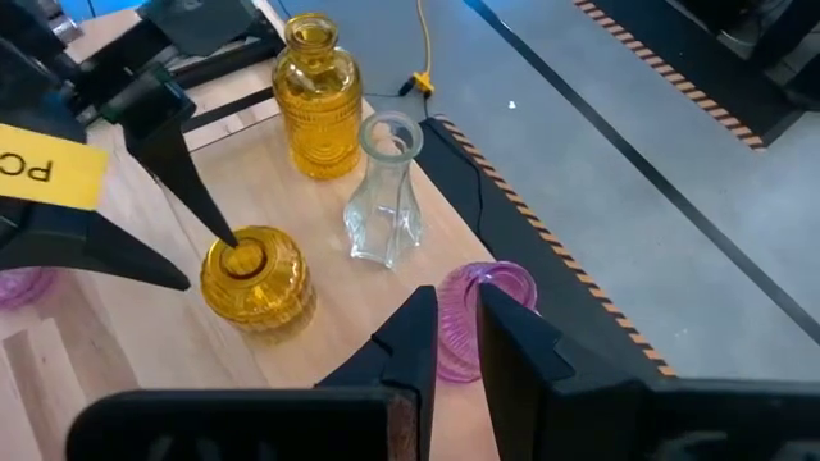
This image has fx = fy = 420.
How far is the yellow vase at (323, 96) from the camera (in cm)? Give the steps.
Physical size ≈ 6.0 cm
Endpoints: (276, 96), (361, 96)
Size in the image = 361 − 276 = 85 px
Depth = focal length × physical size / size in the image = 420 × 6.0 / 85 = 29.6 cm
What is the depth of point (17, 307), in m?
0.42
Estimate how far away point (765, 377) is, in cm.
138.2
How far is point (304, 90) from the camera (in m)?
0.28
